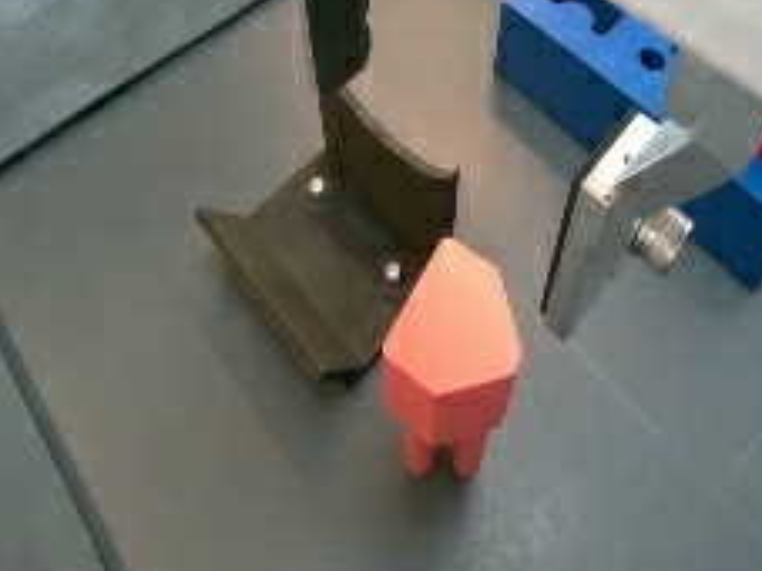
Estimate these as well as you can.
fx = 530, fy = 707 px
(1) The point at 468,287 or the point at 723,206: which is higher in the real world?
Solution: The point at 468,287.
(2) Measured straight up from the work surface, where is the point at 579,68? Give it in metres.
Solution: Around 0.043 m.
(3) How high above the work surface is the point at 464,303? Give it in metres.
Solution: Around 0.101 m.
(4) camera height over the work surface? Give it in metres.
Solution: Around 0.285 m.
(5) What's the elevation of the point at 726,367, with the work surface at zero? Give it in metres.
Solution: Around 0.000 m.
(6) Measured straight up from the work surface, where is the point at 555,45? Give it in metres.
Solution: Around 0.047 m.
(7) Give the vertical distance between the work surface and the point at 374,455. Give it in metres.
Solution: Around 0.000 m.
